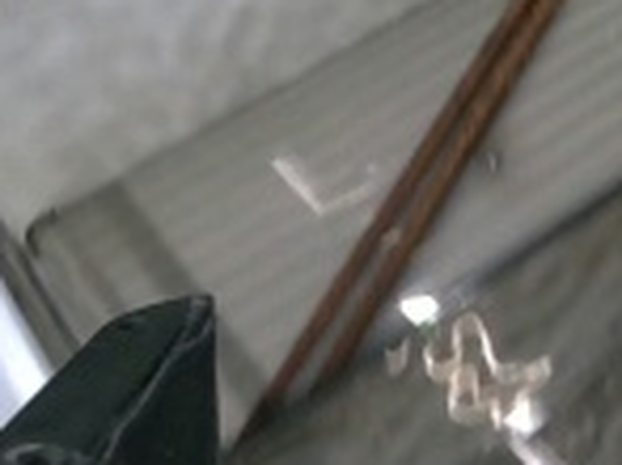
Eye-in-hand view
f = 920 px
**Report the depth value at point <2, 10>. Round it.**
roughly 25 centimetres

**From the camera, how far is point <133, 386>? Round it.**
roughly 8 centimetres

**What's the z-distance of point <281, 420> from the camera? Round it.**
roughly 15 centimetres

